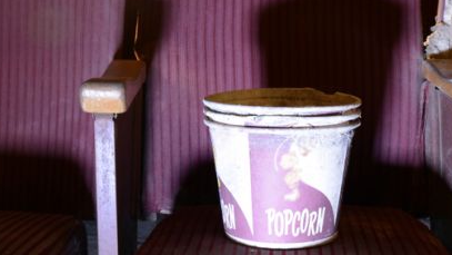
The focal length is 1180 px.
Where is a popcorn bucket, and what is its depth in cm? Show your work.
Position in the image: (281, 163)
Opposite edges: (278, 247), (283, 89)
Size in the image = √((283 − 278)² + (247 − 89)²) = 158 px
Actual size ≈ 21.1 cm
Distance = focal length × actual size ÷ size in the image = 1180 × 21.1 ÷ 158 = 157.6 cm
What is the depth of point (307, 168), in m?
1.56
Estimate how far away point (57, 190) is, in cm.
185.2
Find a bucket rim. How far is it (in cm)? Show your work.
Position in the image: (281, 101)
Opposite edges: (202, 101), (361, 103)
Size in the image = √((361 − 202)² + (103 − 101)²) = 159 px
Actual size ≈ 23.3 cm
Distance = focal length × actual size ÷ size in the image = 1180 × 23.3 ÷ 159 = 172.9 cm
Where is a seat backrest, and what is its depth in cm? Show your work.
Position in the image: (281, 30)
Opposite edges: (139, 35), (419, 28)
Size in the image = √((419 − 139)² + (35 − 28)²) = 280 px
Actual size ≈ 44.8 cm
Distance = focal length × actual size ÷ size in the image = 1180 × 44.8 ÷ 280 = 188.8 cm
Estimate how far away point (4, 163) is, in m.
1.85
